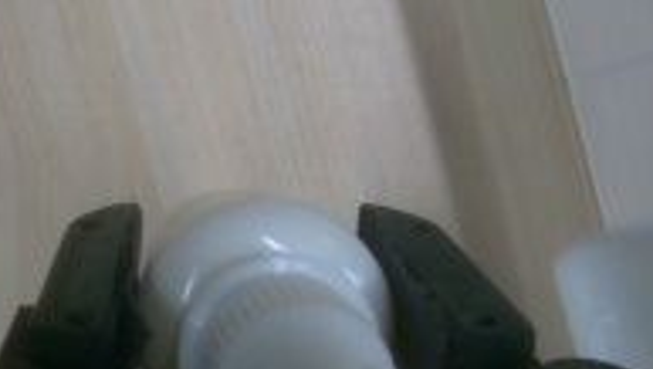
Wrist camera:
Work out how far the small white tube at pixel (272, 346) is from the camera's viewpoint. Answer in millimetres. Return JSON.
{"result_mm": 74}
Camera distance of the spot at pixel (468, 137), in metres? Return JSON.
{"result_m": 0.19}
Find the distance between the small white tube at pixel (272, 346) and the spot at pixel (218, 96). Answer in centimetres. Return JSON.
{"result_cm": 11}
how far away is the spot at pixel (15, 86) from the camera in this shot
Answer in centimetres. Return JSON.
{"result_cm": 17}
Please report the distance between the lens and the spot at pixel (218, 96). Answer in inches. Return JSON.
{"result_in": 7}
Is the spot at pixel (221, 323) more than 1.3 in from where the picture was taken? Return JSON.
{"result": true}
